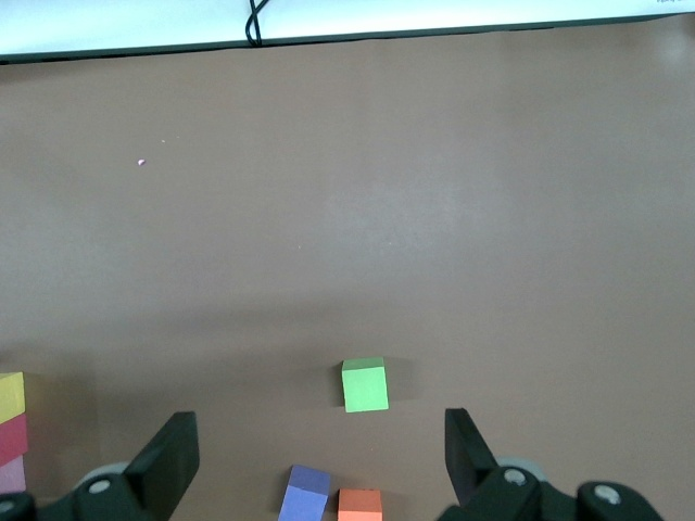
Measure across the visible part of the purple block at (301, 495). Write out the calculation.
Physical size ≈ 5.9 cm
Edge pixels: (285, 491), (326, 502)
Size in pixels = √((326 − 285)² + (502 − 491)²) = 42 px
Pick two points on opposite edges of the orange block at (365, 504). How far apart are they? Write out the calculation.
Physical size ≈ 6.2 cm
Edge pixels: (339, 504), (381, 504)
Size in pixels = 381 − 339 = 42 px
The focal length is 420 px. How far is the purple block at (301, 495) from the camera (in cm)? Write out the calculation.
Depth = focal length × physical size / size in pixels = 420 × 5.9 / 42 = 59.0 cm
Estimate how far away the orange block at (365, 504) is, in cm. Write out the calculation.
Depth = focal length × physical size / size in pixels = 420 × 6.2 / 42 = 62.0 cm
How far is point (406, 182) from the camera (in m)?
0.635
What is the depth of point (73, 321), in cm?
63.5
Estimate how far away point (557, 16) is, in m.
0.628
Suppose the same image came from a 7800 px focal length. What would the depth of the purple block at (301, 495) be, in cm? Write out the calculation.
Depth = focal length × physical size / size in pixels = 7800 × 5.9 / 42 = 1095.7 cm
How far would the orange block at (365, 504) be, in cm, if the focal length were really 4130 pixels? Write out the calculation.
Depth = focal length × physical size / size in pixels = 4130 × 6.2 / 42 = 609.7 cm
